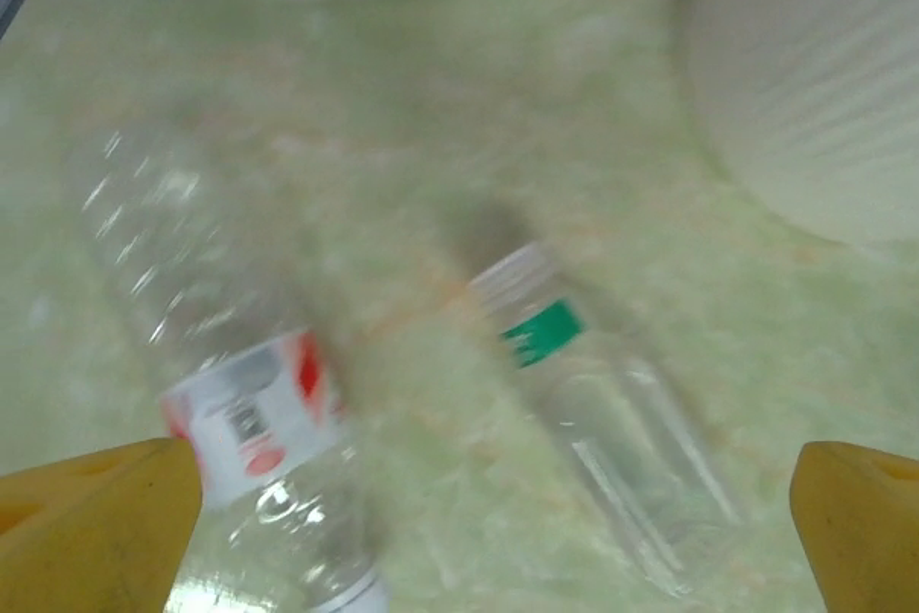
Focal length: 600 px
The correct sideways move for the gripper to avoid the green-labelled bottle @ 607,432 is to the left.
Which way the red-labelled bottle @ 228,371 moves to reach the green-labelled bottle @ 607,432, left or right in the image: right.
